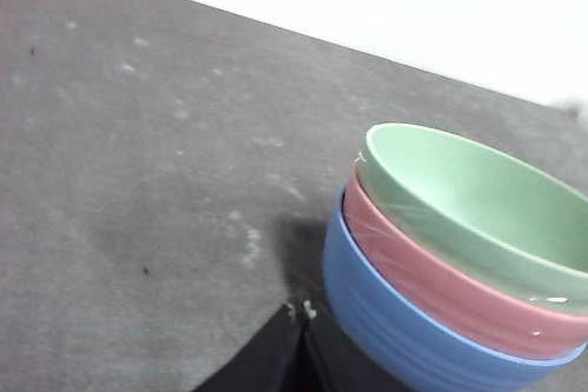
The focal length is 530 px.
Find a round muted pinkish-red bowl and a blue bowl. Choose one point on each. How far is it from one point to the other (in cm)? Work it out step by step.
Round muted pinkish-red bowl: pixel (510, 325), depth ≈ 23.5 cm
Blue bowl: pixel (435, 360), depth ≈ 25.9 cm
Difference in the image plane ≈ 3.5 cm
Depth difference = 25.9 − 23.5 = 2.4 cm
Total distance = √(difference in the image plane² + depth difference²) = √(3.5² + 2.4²) = 4.2 cm
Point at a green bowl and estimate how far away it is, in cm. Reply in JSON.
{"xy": [487, 211], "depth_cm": 35.4}
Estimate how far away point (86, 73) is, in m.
0.452
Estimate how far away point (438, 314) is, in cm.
24.3
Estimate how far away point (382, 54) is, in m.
0.879
